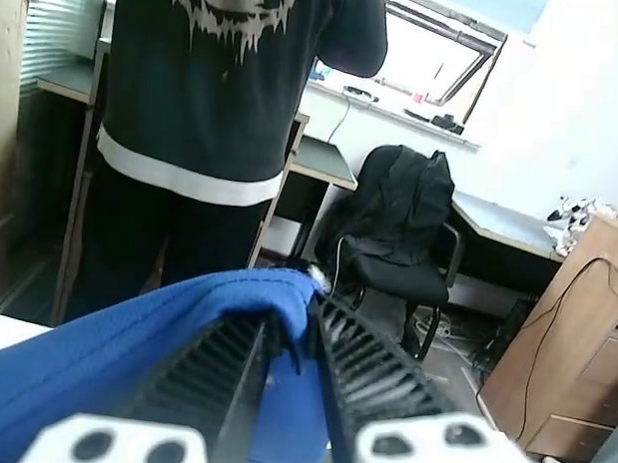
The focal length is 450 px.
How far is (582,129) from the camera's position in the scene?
2.30 meters

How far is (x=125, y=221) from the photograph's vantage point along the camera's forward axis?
34.54 inches

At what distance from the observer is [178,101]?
723mm

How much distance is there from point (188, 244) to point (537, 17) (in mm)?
2024

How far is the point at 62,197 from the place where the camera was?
202.8cm

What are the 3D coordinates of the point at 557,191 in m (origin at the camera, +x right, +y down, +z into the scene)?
(1.349, -0.219, 2.422)

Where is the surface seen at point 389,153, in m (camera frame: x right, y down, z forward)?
(0.379, -0.368, 2.103)

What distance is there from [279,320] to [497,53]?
7.858 feet

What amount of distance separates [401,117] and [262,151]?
1.60 m

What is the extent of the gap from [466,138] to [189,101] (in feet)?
6.21

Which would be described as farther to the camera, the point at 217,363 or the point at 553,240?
the point at 553,240

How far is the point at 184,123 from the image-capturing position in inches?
29.12

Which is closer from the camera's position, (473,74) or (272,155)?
(272,155)

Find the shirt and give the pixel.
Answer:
(122, 363)

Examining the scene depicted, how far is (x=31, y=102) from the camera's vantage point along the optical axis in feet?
5.08

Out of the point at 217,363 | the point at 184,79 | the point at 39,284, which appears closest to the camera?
the point at 217,363

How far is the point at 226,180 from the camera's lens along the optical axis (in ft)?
2.61

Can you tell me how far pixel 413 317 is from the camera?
2.12 metres
